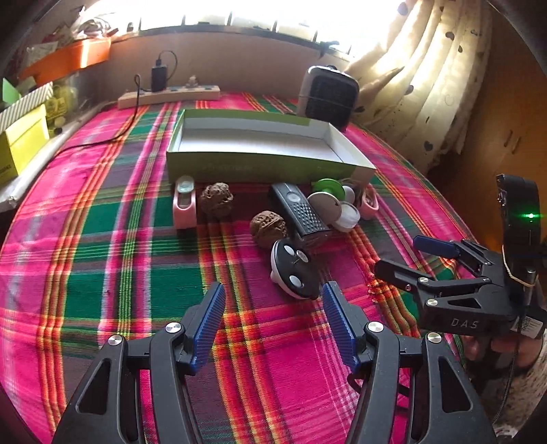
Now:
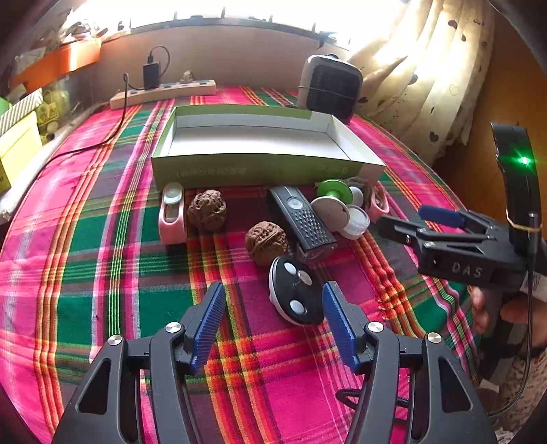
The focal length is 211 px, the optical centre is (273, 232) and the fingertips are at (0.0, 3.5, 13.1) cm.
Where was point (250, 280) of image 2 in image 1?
[254, 261]
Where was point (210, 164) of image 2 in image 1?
[218, 161]
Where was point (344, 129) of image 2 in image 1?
[340, 136]
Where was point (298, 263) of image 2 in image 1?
[296, 247]
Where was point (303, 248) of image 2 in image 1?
[300, 233]
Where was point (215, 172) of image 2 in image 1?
[222, 168]
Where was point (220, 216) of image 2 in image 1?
[228, 205]
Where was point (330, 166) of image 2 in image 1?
[326, 167]
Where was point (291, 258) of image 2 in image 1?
[290, 241]
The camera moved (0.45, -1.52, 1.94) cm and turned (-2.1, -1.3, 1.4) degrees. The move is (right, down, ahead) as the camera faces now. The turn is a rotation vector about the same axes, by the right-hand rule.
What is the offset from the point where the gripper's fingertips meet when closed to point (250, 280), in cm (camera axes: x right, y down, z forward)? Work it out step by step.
Same point in image 1: (254, 261)
Lens distortion: small
Corrected for the turn = (254, 261) rotated by (2.1, 1.3, -1.4) degrees = (260, 254)
Shift in y = 254 - 280 = -26 px
Pixels from centre = 254 - 232 = 22 px
Depth = (focal length × move down - pixels from centre × move ahead) / shift = (211 × (-1.52) - 22 × 1.94) / (-26) = (-320.72 - 42.68) / (-26) = -363.4 / (-26) = 14.0 cm
Right of the camera = (x - centre x) × depth / focal length = (250 - 273) × 14.0 / 211 = -1.5 cm
Down from the camera = (y - centre y) × depth / focal length = (280 - 232) × 14.0 / 211 = 3.2 cm
From the fingertips = (right, down, depth) - fingertips = (-1.5, 3.2, 14.0) - (0.0, 3.5, 13.1) = (-1.5, -0.3, 0.9) cm
Between the fingers? maybe
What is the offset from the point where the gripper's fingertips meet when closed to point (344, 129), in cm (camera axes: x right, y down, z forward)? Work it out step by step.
Same point in image 1: (340, 136)
Lens distortion: too large to triangulate
Depth ≈ 26.7 cm
Right of the camera ≈ 10.3 cm
Down from the camera ≈ -14.9 cm
From the fingertips = (right, down, depth) - fingertips = (10.3, -14.9, 26.7) - (0.0, 3.5, 13.1) = (10.3, -18.4, 13.6) cm
Between the fingers? no
